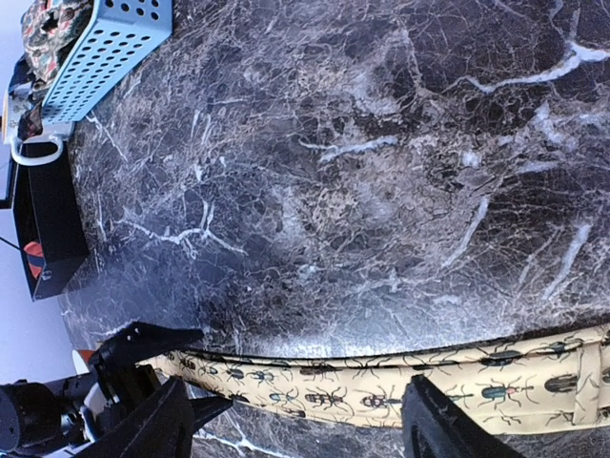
The spot at pixel (50,391) is how far from the camera (centimetres)? No need to be exact.
From the viewpoint of this photo, the spot at pixel (50,391) is 22 centimetres away.
The spot at pixel (550,38) is how far from the spot at pixel (285,322) (centimetres)? No need to be exact.
The actual distance between the spot at pixel (285,322) and the spot at pixel (550,38) is close to 23 centimetres.
In this picture, how far from the camera is the spot at pixel (285,322) (centimetres)? No need to be exact.
The camera sees the spot at pixel (285,322) at a depth of 22 centimetres.
Which one is more distant from the lens: the spot at pixel (384,256) or the spot at pixel (517,179)?
Of the two, the spot at pixel (384,256) and the spot at pixel (517,179), the farther is the spot at pixel (384,256).
From the camera's viewpoint, is the spot at pixel (550,38) closer in than the spot at pixel (472,386)? True or false?
True
What's the camera depth reading for the spot at pixel (326,375) (centimetres)? No need to be exact.
The estimated depth of the spot at pixel (326,375) from the camera is 20 centimetres.
Find the distance between the spot at pixel (517,179) and the spot at pixel (326,375). Measure in centimetres. No need to be exact.
Straight-line distance, the spot at pixel (517,179) to the spot at pixel (326,375): 16 centimetres.
